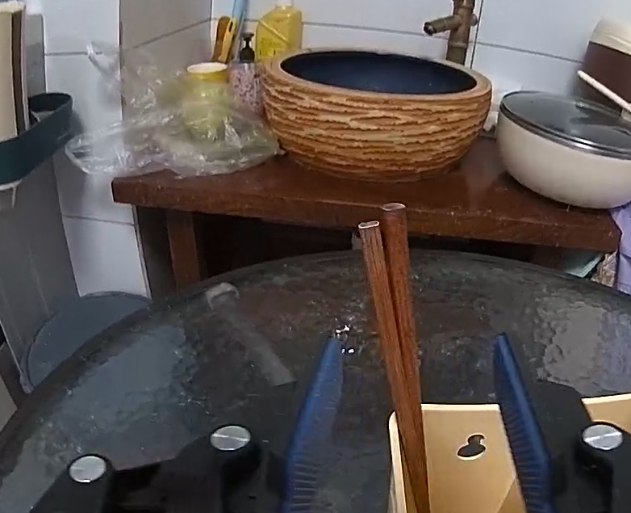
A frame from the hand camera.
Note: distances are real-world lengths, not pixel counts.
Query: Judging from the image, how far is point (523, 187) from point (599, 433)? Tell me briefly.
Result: I get 75.8 cm.
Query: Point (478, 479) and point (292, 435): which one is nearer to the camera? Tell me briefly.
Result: Closer: point (292, 435)
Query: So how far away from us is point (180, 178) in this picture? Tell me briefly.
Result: Estimated at 74.5 cm.
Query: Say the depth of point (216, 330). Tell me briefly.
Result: The depth is 47.0 cm.
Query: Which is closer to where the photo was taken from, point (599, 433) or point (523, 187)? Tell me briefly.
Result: I'd say point (599, 433).
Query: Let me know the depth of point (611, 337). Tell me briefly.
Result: It's 45.7 cm away.
